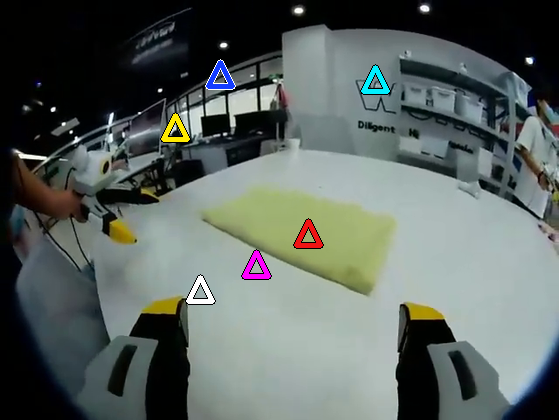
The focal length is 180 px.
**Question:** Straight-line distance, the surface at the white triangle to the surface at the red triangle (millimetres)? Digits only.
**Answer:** 198

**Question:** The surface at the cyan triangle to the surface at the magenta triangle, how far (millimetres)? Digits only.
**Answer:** 2784

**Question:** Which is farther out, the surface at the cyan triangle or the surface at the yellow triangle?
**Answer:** surface at the yellow triangle

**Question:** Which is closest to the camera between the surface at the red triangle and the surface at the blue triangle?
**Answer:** surface at the red triangle

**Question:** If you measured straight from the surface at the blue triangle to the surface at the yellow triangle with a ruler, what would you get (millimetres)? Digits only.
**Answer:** 2549

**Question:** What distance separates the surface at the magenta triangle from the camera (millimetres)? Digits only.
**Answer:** 261

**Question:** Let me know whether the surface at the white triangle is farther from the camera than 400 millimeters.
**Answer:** No

